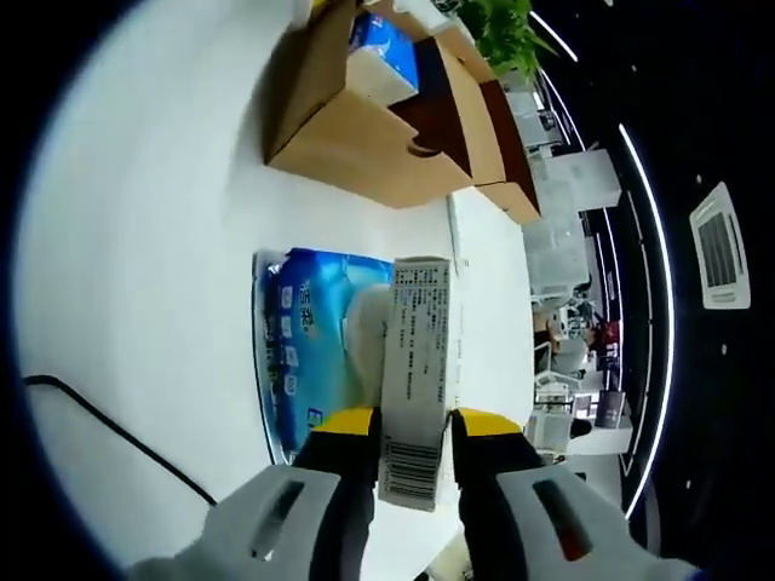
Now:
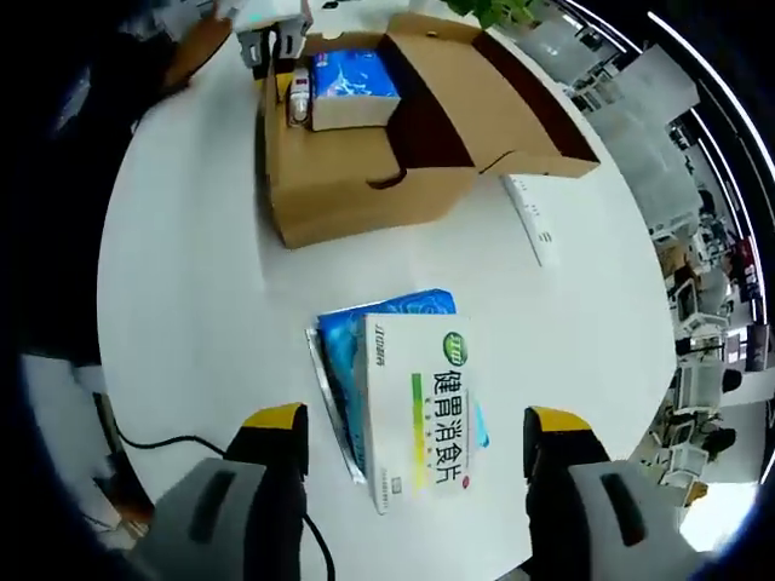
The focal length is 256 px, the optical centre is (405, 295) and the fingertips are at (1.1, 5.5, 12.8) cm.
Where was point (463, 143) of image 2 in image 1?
[467, 154]
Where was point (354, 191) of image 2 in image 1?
[393, 140]
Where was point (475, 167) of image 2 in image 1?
[472, 179]
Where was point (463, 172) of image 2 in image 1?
[464, 178]
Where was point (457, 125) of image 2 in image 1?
[464, 140]
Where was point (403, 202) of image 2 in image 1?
[400, 178]
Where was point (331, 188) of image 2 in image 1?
[384, 122]
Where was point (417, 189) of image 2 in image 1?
[424, 172]
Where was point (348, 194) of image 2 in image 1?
[386, 139]
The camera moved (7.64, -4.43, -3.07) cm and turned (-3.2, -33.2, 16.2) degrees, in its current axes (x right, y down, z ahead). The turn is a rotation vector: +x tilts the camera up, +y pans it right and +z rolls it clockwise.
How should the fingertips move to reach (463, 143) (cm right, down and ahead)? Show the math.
Match in image 1: (467, 154)
Lens distortion: large, but it has little effect on this depth
Without the rotation = (467, 154) rotated by (3.2, 33.2, -16.2) degrees = (609, 39)
Disparity in x = 609 - 463 = 146 px
Pixels from centre = 609 - 405 = 204 px
Depth = (focal length × move right - pixels from centre × move ahead) / disparity = (256 × 7.64 - 204 × (-3.07)) / 146 = (1955.84 - (-626.28)) / 146 = 2582.12 / 146 = 17.7 cm
Right of the camera ≈ 4.7 cm
Down from the camera ≈ -12.3 cm
From the fingertips = (right, down, depth) - fingertips = (4.7, -12.3, 17.7) - (1.1, 5.5, 12.8) = (3.6, -17.8, 4.9) cm
Between the fingers? no
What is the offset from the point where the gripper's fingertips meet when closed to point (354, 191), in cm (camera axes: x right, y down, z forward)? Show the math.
Match in image 1: (393, 140)
Lens distortion: large, but it has little effect on this depth
Without the rotation = (393, 140) rotated by (3.2, 33.2, -16.2) degrees = (500, 91)
Disparity in x = 500 - 354 = 146 px
Pixels from centre = 500 - 405 = 95 px
Depth = (focal length × move right - pixels from centre × move ahead) / disparity = (256 × 7.64 - 95 × (-3.07)) / 146 = (1955.84 - (-291.65)) / 146 = 2247.49 / 146 = 15.4 cm
Right of the camera ≈ -3.3 cm
Down from the camera ≈ -6.7 cm
From the fingertips = (right, down, depth) - fingertips = (-3.3, -6.7, 15.4) - (1.1, 5.5, 12.8) = (-4.4, -12.2, 2.6) cm
Between the fingers? no
